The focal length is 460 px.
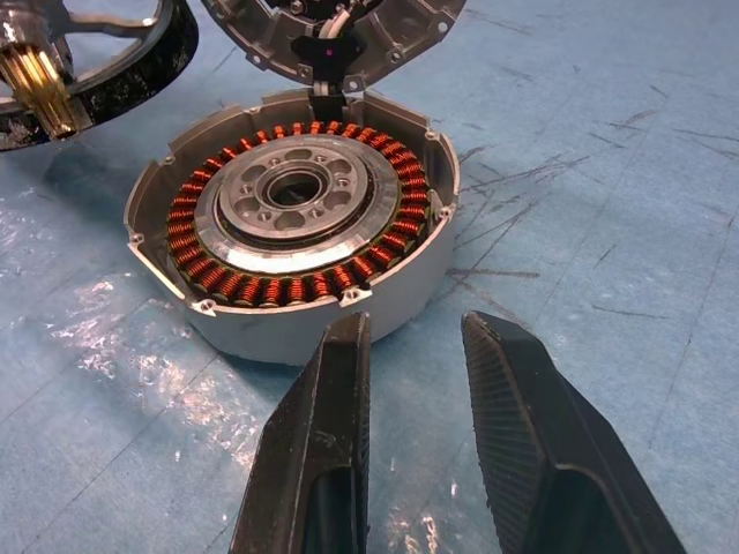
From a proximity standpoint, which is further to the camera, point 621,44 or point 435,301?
point 621,44

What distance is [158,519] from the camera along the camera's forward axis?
11.5cm

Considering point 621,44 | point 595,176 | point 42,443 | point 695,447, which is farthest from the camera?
point 621,44

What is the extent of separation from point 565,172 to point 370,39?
0.09m

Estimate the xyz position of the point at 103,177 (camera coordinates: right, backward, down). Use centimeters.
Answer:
(-11.9, -20.4, -4.7)

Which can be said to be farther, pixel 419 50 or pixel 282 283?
pixel 419 50

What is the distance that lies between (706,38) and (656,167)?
0.10 meters

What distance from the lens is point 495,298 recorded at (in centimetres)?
14.3

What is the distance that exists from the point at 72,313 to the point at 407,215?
12.2cm

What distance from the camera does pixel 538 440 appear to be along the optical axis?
0.202 feet

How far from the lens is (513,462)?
2.76 inches

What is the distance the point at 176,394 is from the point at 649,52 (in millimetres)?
248

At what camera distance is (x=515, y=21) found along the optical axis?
248 mm

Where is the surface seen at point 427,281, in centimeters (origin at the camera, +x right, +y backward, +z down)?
(1.6, -12.3, 0.0)

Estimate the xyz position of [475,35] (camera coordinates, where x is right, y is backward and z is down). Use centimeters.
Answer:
(5.8, -24.4, -13.2)

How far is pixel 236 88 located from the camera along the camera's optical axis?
0.24 m

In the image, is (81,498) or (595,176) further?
(595,176)

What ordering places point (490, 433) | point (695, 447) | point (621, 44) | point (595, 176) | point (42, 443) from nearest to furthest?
point (490, 433), point (695, 447), point (42, 443), point (595, 176), point (621, 44)

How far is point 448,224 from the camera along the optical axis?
12.2cm

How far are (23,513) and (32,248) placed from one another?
106 millimetres

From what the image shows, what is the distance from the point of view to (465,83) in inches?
8.55

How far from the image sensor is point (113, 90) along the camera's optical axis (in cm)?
14.5
